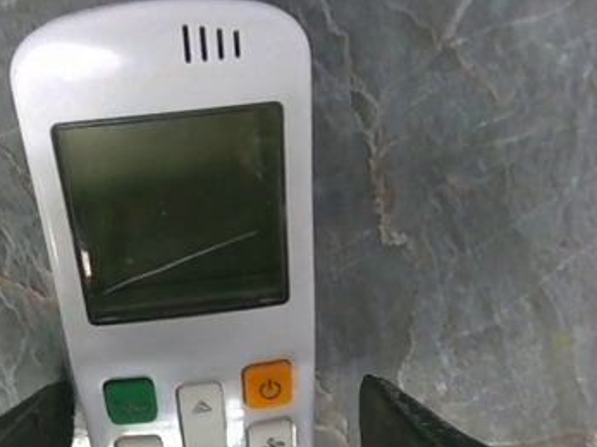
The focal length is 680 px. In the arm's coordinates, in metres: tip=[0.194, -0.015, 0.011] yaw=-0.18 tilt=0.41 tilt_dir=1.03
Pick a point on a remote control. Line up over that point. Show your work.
Remote control: pixel (164, 109)
Spot straight below the gripper: (211, 400)
Offset right in the picture: about -0.009 m
Offset up in the picture: about 0.066 m
Picture right, in the arm's axes = (cos(yaw), sin(yaw)) = (cos(-0.18), sin(-0.18)) = (0.984, -0.179)
Picture up, in the arm's axes = (-sin(yaw), cos(yaw)) = (0.179, 0.984)
Move = offset right * picture right + offset up * picture up = -0.009 * (0.984, -0.179) + 0.066 * (0.179, 0.984) = (0.003, 0.067) m
Goal = tip + move = (0.194, -0.015) + (0.003, 0.067) = (0.197, 0.052) m
Length of the move = sqrt(0.003^2 + 0.067^2) = 0.067 m
Lined up before the move (within 0.02 m)? 0.067 >= 0.02, so no
